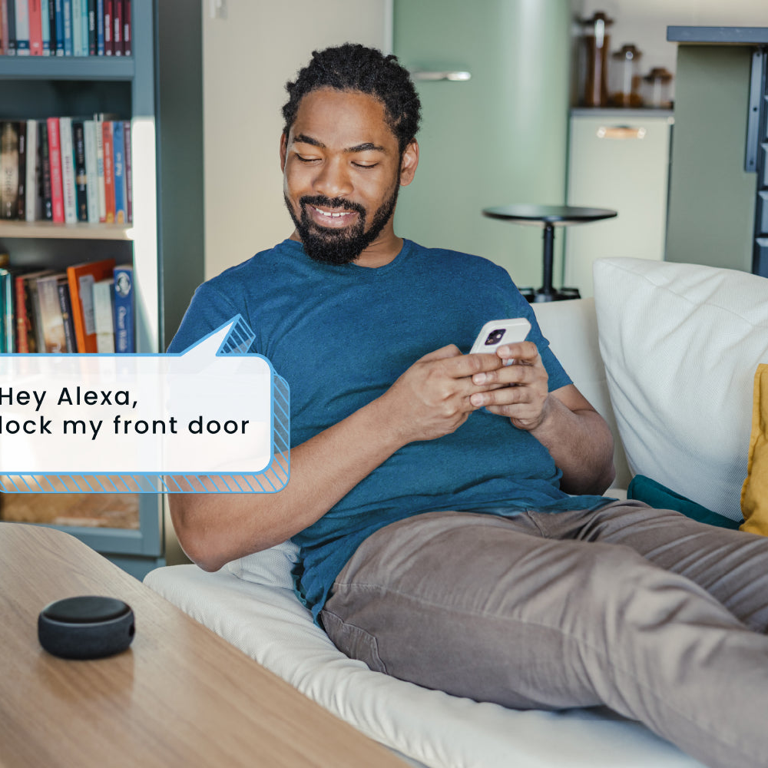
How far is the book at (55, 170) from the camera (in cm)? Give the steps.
Edges: (52, 117), (58, 222)
Actual size ≈ 25.3 cm
Size in the image = sqrt((58 - 52)^2 + (222 - 117)^2) = 105 px
Focal length ≈ 1020 px
Depth = focal length * actual size / size in the image = 1020 * 25.3 / 105 = 245.8 cm
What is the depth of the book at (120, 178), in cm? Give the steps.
Edges: (118, 121), (122, 223)
Actual size ≈ 24.1 cm
Size in the image = sqrt((122 - 118)^2 + (223 - 121)^2) = 102 px
Depth = focal length * actual size / size in the image = 1020 * 24.1 / 102 = 241.0 cm
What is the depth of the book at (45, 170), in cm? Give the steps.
Edges: (43, 121), (46, 220)
Actual size ≈ 23.9 cm
Size in the image = sqrt((46 - 43)^2 + (220 - 121)^2) = 99 px
Depth = focal length * actual size / size in the image = 1020 * 23.9 / 99 = 246.2 cm
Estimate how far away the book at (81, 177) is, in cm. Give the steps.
Edges: (78, 119), (82, 221)
Actual size ≈ 24.4 cm
Size in the image = sqrt((82 - 78)^2 + (221 - 119)^2) = 102 px
Depth = focal length * actual size / size in the image = 1020 * 24.4 / 102 = 244.0 cm
